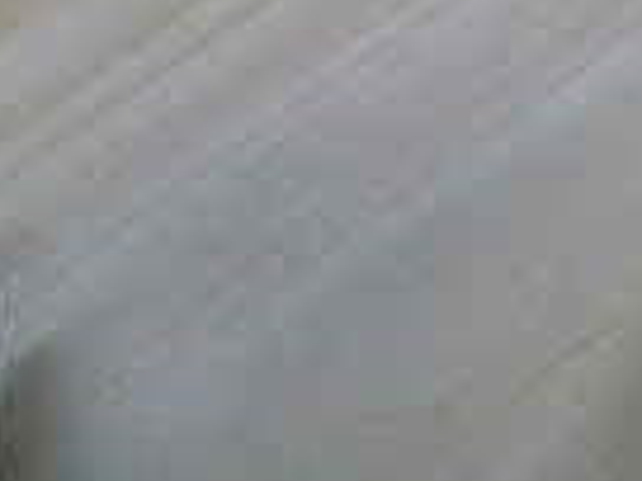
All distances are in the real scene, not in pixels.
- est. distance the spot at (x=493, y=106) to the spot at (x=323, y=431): 2 in.
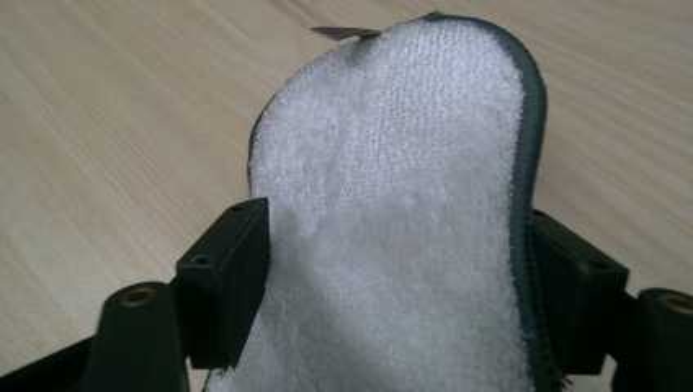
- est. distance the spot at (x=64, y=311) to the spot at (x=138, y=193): 2 in.
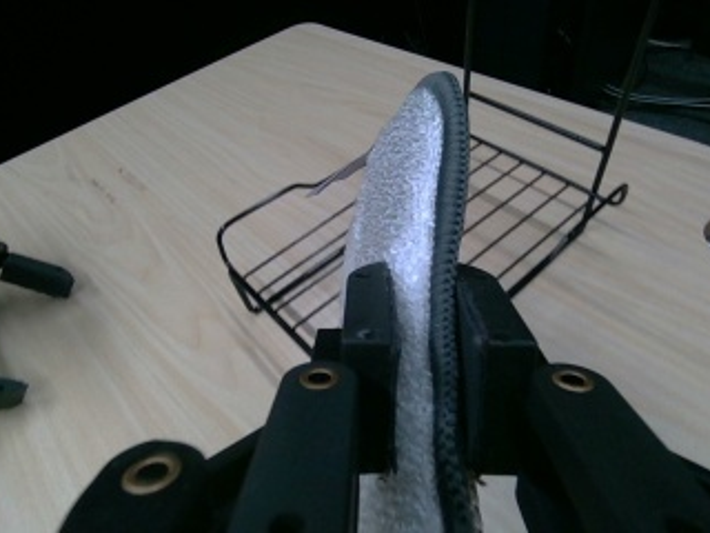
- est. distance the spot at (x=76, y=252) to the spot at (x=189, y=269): 4 in.
